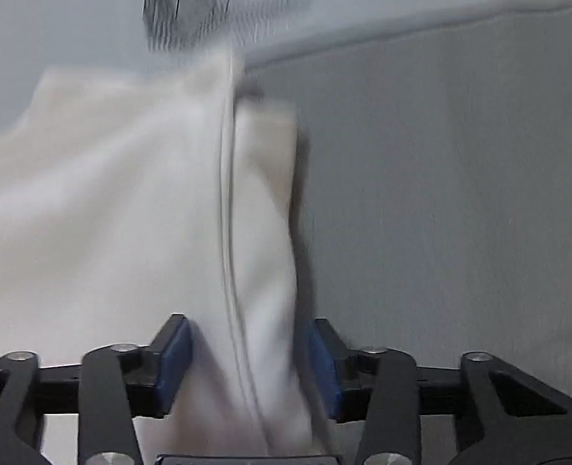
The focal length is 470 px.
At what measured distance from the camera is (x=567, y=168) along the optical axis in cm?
21.5

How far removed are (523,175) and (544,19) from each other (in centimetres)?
13.1

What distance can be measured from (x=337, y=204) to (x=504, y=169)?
8.8 centimetres

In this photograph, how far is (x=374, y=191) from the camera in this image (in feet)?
0.727

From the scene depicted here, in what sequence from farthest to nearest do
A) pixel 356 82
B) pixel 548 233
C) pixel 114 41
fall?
pixel 114 41
pixel 356 82
pixel 548 233

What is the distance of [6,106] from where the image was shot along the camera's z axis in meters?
0.275

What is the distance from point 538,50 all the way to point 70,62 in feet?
1.006

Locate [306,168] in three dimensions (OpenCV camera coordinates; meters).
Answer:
(0.010, -0.031, 0.231)

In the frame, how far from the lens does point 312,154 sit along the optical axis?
234 mm

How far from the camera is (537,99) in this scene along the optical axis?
9.22 inches

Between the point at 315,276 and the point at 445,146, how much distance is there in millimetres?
94

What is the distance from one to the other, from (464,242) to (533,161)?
0.062 metres

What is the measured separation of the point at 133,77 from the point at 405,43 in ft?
0.545

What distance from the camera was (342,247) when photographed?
0.696 ft

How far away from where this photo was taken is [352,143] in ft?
0.767

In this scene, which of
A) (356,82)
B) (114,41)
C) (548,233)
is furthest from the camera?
(114,41)

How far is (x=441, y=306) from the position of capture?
0.196 metres

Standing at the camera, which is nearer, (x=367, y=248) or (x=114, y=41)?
(x=367, y=248)

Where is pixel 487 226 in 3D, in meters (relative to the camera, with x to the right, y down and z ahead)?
(0.095, -0.002, 0.208)

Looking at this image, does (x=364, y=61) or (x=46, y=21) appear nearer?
(x=364, y=61)

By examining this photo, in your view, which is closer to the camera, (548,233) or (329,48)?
(548,233)

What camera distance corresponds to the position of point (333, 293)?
204 millimetres

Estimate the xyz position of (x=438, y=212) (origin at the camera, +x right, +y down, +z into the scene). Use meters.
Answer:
(0.072, -0.009, 0.214)
